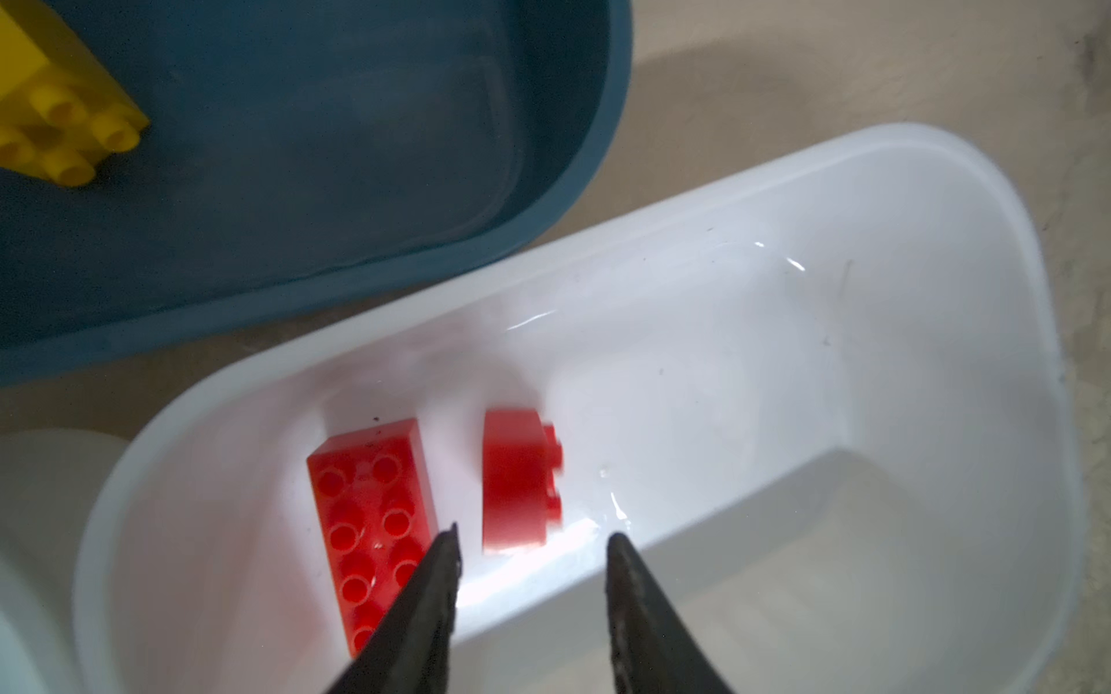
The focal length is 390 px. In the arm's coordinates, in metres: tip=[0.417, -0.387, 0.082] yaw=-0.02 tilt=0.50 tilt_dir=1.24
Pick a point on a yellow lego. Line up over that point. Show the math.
Yellow lego: at (75, 128)
Going straight down, the gripper lands at: (517, 512)
Error right in the image ≈ -0.122 m
Error up in the image ≈ 0.106 m
Image right, in the arm's axes = (cos(yaw), sin(yaw)) = (cos(-0.02), sin(-0.02)) = (1.000, -0.020)
Image up, in the arm's axes = (-sin(yaw), cos(yaw)) = (0.020, 1.000)
Move = error right · image right + error up · image up = -0.122 · (1.000, -0.020) + 0.106 · (0.020, 1.000) = (-0.120, 0.108) m
Target = tip + move = (0.417, -0.387) + (-0.120, 0.108) = (0.297, -0.279) m
Distance to move = √((-0.120)² + 0.108²) = 0.161 m
Already lined up (within 0.02 m)? 0.161 ≥ 0.02, so no
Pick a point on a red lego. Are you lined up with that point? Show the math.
Red lego: at (368, 475)
Going straight down, the gripper lands at: (517, 512)
Error right in the image ≈ -0.046 m
Error up in the image ≈ 0.010 m
Image right, in the arm's axes = (cos(yaw), sin(yaw)) = (cos(-0.02), sin(-0.02)) = (1.000, -0.020)
Image up, in the arm's axes = (-sin(yaw), cos(yaw)) = (0.020, 1.000)
Move = error right · image right + error up · image up = -0.046 · (1.000, -0.020) + 0.010 · (0.020, 1.000) = (-0.046, 0.011) m
Target = tip + move = (0.417, -0.387) + (-0.046, 0.011) = (0.371, -0.376) m
Distance to move = √((-0.046)² + 0.011²) = 0.047 m
Lined up (within 0.02 m)? 0.047 ≥ 0.02, so no
